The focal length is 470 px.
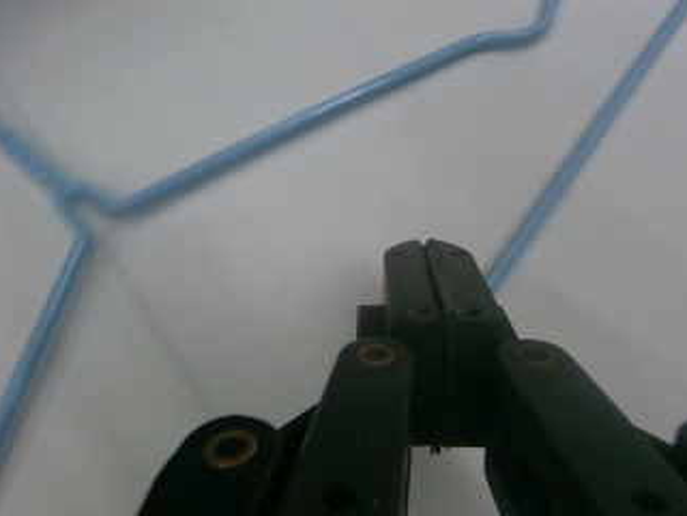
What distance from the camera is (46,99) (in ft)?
0.545

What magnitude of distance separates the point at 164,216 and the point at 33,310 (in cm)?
4.5

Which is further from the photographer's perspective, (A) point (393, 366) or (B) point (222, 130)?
(B) point (222, 130)

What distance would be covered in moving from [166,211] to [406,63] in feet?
0.304

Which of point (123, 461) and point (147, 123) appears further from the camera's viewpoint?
point (147, 123)

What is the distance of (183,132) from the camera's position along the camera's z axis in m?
0.157

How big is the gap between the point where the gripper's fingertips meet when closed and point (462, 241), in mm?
32

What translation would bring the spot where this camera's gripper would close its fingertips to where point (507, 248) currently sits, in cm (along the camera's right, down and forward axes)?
(3.0, -1.1, 2.2)

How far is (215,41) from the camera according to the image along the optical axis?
0.168 meters

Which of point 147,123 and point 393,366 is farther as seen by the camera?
point 147,123

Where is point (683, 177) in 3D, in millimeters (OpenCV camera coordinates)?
(105, -25, 135)

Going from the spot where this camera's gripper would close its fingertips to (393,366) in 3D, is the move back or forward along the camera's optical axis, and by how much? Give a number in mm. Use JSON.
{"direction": "back", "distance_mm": 46}

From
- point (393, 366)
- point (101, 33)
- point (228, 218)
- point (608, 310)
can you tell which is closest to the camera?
point (393, 366)

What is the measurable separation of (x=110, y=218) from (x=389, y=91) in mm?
97

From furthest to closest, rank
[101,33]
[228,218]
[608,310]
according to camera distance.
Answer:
[101,33]
[228,218]
[608,310]

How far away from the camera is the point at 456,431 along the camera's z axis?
7.3cm

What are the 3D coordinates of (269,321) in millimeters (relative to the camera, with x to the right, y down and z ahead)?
(-21, 18, 133)

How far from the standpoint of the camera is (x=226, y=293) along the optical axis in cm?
13.7

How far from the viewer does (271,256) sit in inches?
5.49

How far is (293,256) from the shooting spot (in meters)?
0.139

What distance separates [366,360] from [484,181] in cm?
9.2

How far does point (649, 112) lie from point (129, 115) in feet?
0.562

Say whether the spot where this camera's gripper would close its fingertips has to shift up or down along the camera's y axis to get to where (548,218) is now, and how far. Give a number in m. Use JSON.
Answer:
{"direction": "up", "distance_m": 0.020}

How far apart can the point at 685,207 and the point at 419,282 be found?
4.08 inches

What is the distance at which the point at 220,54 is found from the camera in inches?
6.55

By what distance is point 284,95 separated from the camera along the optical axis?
15.8cm

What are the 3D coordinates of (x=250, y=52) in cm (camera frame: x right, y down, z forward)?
(-3.2, -7.2, 16.5)
